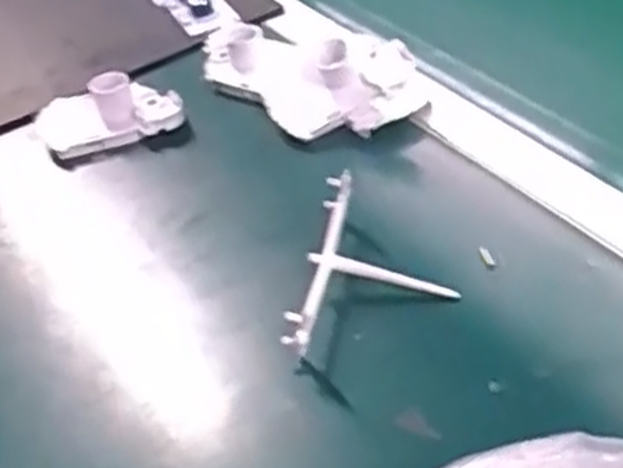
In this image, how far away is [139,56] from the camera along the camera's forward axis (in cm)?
73.3

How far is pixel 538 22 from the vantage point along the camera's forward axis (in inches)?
62.18

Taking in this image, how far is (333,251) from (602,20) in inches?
49.52

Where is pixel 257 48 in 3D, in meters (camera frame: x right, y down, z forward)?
(-0.039, -0.135, 0.664)

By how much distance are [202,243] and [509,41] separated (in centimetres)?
115.3

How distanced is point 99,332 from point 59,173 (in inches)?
6.39

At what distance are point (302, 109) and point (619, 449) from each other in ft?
1.08

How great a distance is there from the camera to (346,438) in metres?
0.45

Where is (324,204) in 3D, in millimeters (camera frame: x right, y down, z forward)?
(8, -18, 546)

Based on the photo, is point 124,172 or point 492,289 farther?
point 124,172

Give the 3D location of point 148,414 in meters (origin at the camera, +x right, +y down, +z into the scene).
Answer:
(-0.083, 0.091, 0.471)

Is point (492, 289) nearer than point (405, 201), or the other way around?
point (492, 289)

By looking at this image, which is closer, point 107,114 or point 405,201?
point 405,201

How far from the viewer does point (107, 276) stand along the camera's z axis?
54.7 cm

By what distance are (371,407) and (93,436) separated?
0.14m

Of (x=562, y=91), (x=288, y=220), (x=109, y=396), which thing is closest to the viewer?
(x=109, y=396)

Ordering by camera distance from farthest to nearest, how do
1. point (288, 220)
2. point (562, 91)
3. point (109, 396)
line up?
point (562, 91) > point (288, 220) > point (109, 396)

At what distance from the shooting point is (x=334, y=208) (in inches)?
21.14

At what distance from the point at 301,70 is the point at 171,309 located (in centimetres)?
19.5

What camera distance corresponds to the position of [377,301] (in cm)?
50.8

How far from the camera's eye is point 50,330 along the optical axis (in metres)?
0.53

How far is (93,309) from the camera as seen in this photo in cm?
53.5

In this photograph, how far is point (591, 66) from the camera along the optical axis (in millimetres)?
1676
